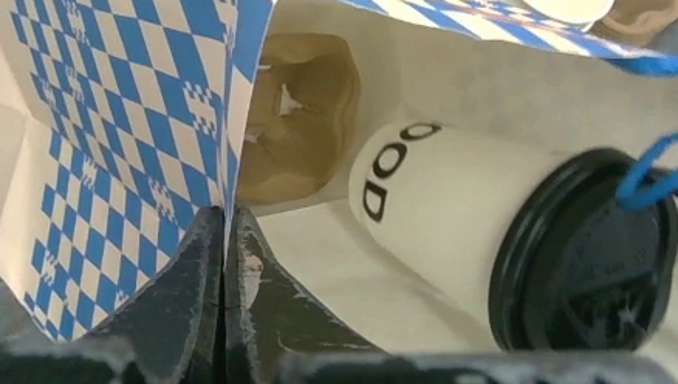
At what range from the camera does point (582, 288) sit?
0.258 meters

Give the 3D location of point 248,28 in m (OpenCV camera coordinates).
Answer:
(-0.016, -0.029, 0.117)

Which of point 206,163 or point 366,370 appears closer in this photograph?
point 366,370

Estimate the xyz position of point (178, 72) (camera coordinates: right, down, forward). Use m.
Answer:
(-0.035, -0.026, 0.143)

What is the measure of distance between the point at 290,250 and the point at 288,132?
63 mm

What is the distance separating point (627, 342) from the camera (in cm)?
27.5

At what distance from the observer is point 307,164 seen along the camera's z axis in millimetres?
359

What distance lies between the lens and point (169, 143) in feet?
0.525

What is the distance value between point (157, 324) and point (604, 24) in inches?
22.06

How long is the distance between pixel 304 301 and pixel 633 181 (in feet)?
0.605

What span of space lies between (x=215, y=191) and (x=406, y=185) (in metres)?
0.154

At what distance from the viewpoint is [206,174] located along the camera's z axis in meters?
0.153

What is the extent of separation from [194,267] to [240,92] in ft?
0.117

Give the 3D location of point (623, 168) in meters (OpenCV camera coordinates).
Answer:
(0.097, -0.009, 0.251)

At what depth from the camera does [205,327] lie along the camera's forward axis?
0.085 meters

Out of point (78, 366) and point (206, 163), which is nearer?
point (78, 366)

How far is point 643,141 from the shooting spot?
9.96 inches

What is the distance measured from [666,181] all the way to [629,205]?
0.022m

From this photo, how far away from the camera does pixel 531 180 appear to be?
0.258 metres

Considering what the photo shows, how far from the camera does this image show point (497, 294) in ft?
0.823
